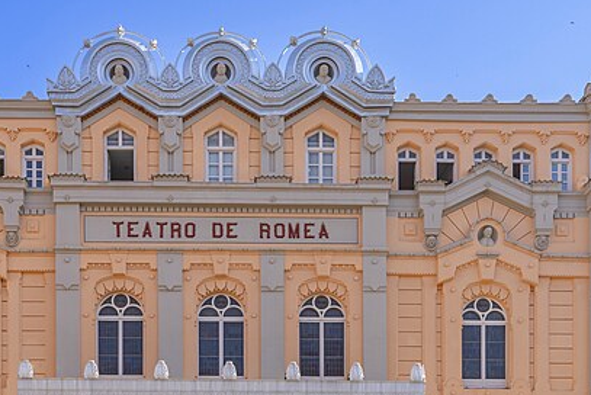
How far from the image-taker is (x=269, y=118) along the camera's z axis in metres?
39.0

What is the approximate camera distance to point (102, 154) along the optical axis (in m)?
38.6

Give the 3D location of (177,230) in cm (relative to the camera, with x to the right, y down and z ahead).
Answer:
(-343, 95, 3807)

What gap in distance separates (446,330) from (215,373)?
689cm

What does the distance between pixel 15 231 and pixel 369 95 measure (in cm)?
1118

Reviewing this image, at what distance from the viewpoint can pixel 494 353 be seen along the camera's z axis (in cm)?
3878

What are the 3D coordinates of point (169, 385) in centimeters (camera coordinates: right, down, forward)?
(-328, 488, 3363)

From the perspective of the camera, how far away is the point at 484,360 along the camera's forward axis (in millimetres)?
38652

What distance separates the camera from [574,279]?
39.2m

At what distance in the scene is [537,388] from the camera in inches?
1513

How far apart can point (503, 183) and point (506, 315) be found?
390 centimetres

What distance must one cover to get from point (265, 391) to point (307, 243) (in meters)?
6.02

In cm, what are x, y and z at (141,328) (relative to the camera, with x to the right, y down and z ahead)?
(-451, 384, 3794)

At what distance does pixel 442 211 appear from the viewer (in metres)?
38.8

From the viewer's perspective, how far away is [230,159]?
39.1m

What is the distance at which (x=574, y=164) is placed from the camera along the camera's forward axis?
39821mm

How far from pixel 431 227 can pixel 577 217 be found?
4409 mm

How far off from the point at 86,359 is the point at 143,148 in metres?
6.47
